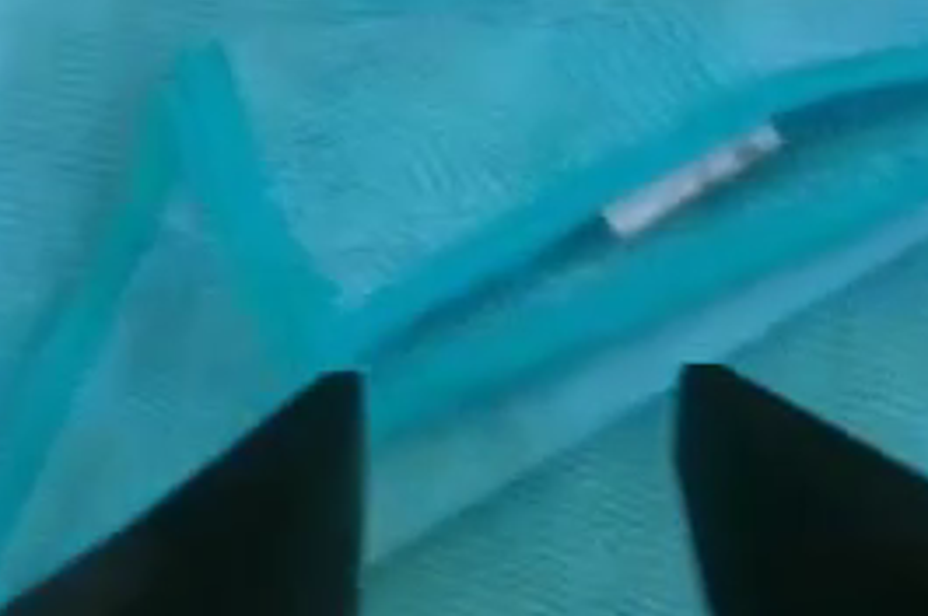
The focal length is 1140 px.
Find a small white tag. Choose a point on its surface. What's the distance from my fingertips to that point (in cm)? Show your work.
Where the fingertips would meet: at (514, 419), depth ~ 11.0 cm
Small white tag: at (688, 183), depth ~ 13.9 cm
Forward = object depth - fingertip depth = 13.9 - 11.0 = 2.9 cm
Right of the fingertips ~ 2.4 cm
Down from the fingertips ~ -2.4 cm
Distance = sqrt(forward**2 + right**2 + down**2) = sqrt(2.9**2 + 2.4**2 + (-2.4)**2) = 4.5 cm
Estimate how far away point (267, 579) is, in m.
0.067
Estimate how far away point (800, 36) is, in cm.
14.3
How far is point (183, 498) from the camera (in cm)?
7.7
